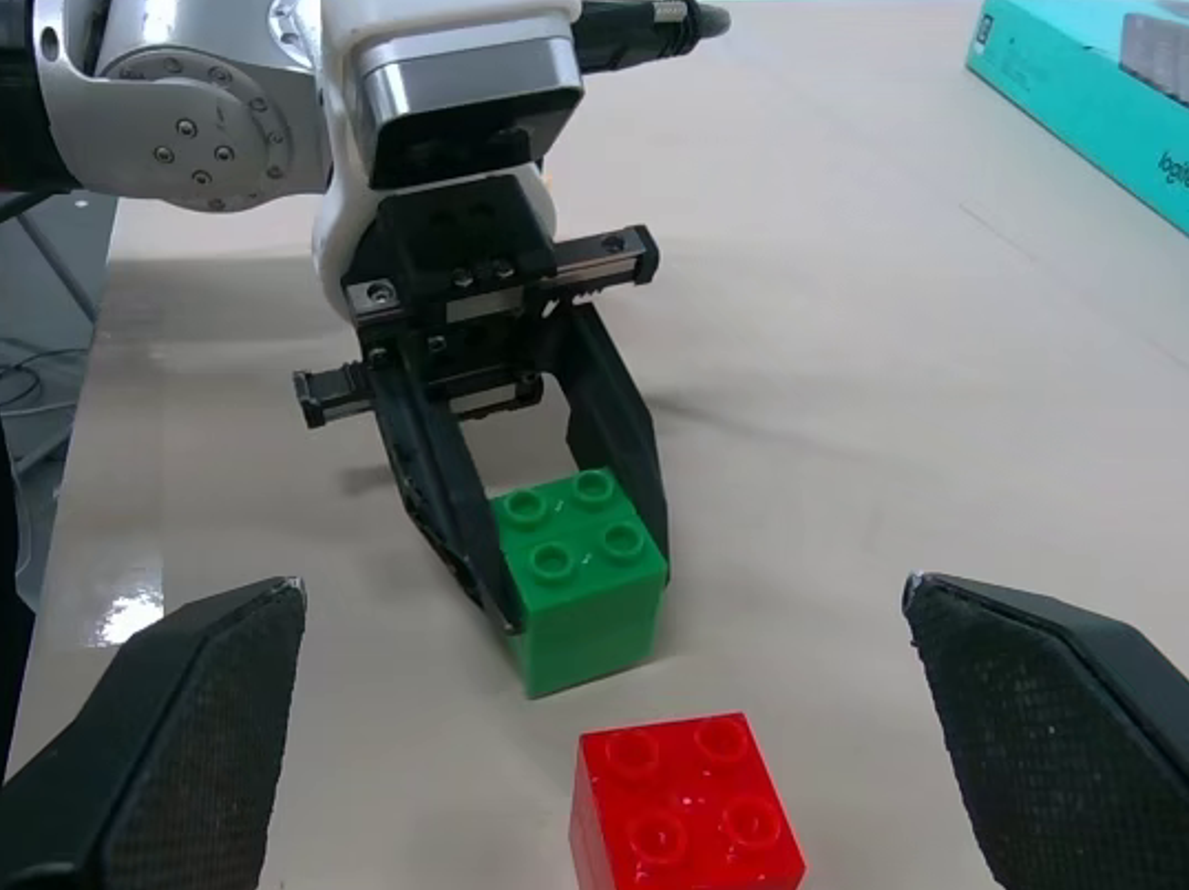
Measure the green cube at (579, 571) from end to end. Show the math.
True span ≈ 4.5 cm
Edge pixels: (554, 482), (609, 673)
Span in pixels = √((609 − 554)² + (673 − 482)²) = 199 px
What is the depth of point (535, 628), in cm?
17.7
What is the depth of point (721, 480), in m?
0.253
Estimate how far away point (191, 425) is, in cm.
26.4
